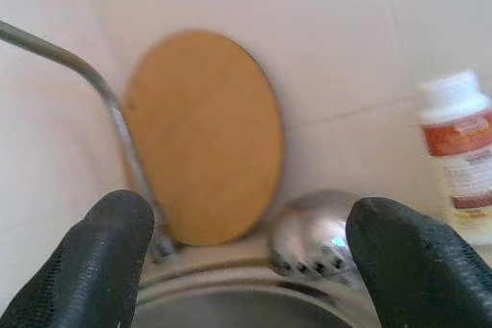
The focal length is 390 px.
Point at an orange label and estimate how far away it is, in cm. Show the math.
Pixel: (466, 135)
Edge pixels: (458, 120), (465, 151)
Apparent size = sqrt((465 - 458)**2 + (151 - 120)**2) = 32 px
Physical size ~ 2.4 cm
Depth = focal length * physical size / apparent size = 390 * 2.4 / 32 = 29.2 cm
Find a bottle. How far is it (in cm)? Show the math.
Pixel: (456, 116)
Edge pixels: (446, 78), (491, 243)
Apparent size = sqrt((491 - 446)**2 + (243 - 78)**2) = 171 px
Physical size ~ 13.3 cm
Depth = focal length * physical size / apparent size = 390 * 13.3 / 171 = 30.3 cm
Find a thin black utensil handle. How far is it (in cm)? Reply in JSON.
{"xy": [94, 291], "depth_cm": 6.4}
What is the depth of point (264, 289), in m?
0.386
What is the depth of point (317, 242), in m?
0.363
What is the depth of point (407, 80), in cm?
37.4
